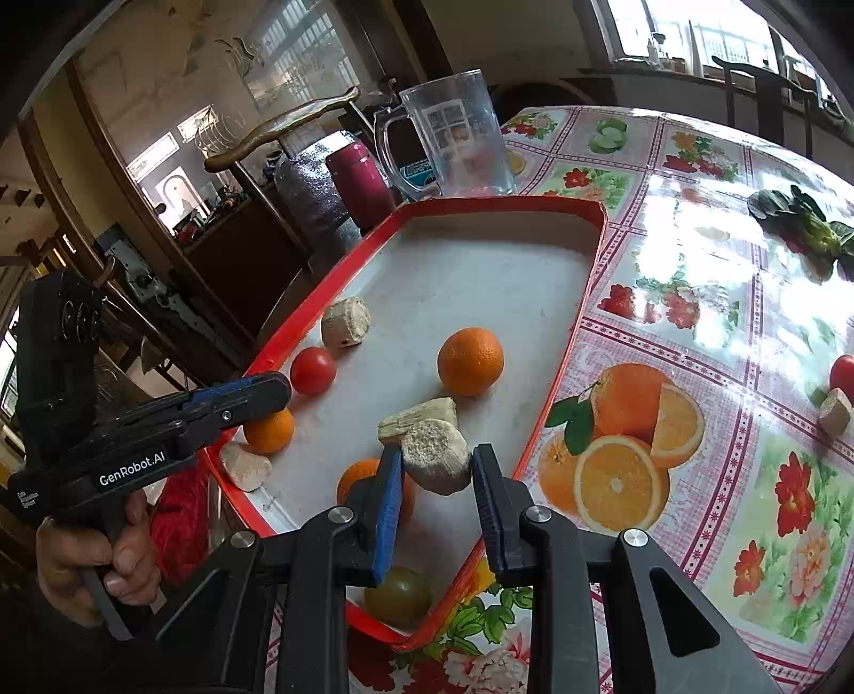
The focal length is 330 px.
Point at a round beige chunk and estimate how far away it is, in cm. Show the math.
Position in the image: (434, 447)
Endpoints: (432, 418), (439, 494)
Size in the image = √((439 − 432)² + (494 − 418)²) = 76 px
Real size ≈ 2.8 cm
Distance = focal length × real size / size in the image = 330 × 2.8 / 76 = 12.2 cm
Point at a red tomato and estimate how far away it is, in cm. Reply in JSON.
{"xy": [313, 369], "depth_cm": 20.3}
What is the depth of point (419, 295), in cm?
25.1
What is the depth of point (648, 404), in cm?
13.9
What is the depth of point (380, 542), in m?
0.07
